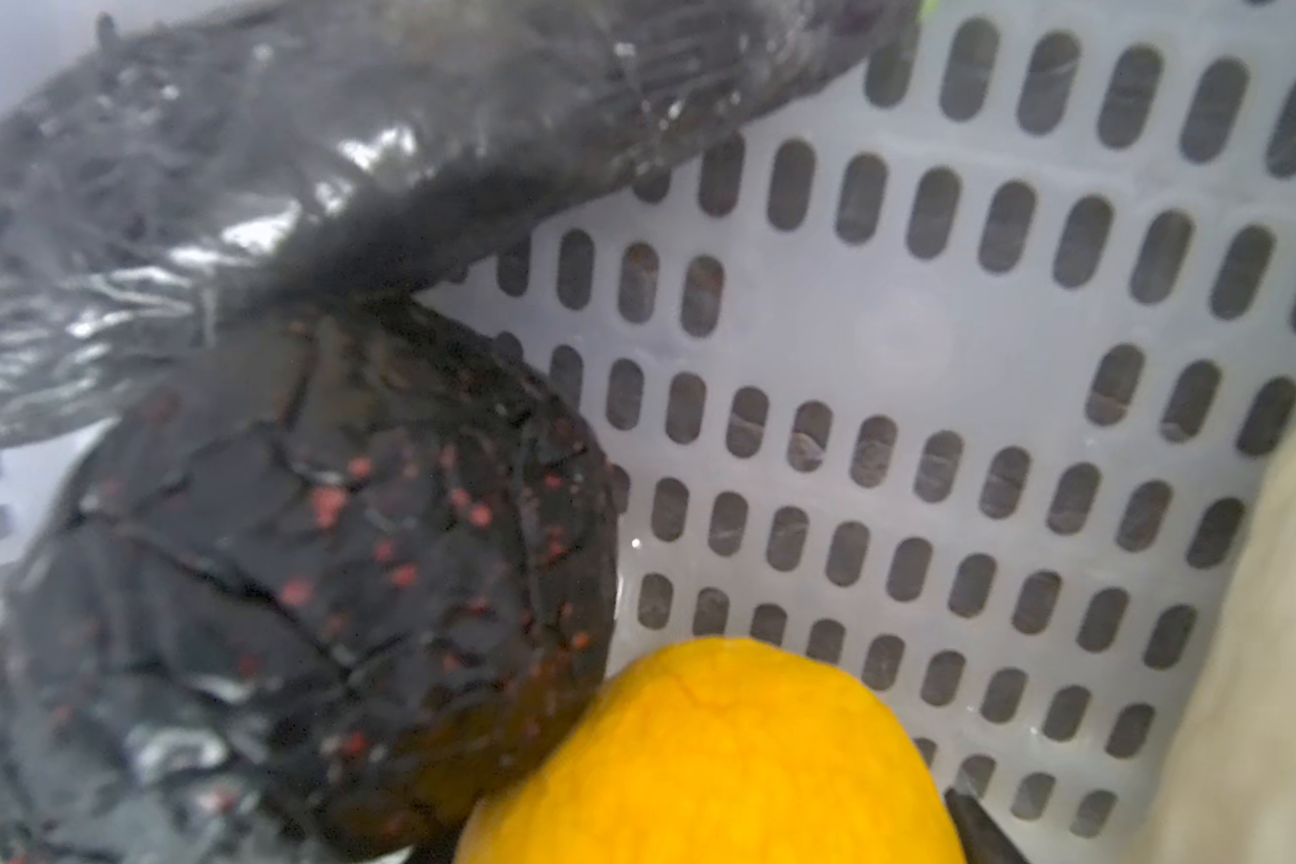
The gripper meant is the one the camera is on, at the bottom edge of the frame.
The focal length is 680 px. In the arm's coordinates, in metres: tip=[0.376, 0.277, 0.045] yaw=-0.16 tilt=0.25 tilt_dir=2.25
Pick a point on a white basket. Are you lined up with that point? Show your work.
White basket: at (1252, 107)
Going straight down, the gripper lands at: (734, 694)
Error right in the picture ≈ 0.062 m
Error up in the picture ≈ 0.088 m
Picture right, in the arm's axes = (cos(yaw), sin(yaw)) = (cos(-0.16), sin(-0.16)) = (0.987, -0.159)
Picture up, in the arm's axes = (-sin(yaw), cos(yaw)) = (0.159, 0.987)
Move = error right × picture right + error up × picture up = 0.062 × (0.987, -0.159) + 0.088 × (0.159, 0.987) = (0.075, 0.077) m
Goal = tip + move = (0.376, 0.277) + (0.075, 0.077) = (0.451, 0.354) m
Distance to move = √(0.075² + 0.077²) = 0.107 m
Lined up (within 0.02 m)? 0.107 ≥ 0.02, so no
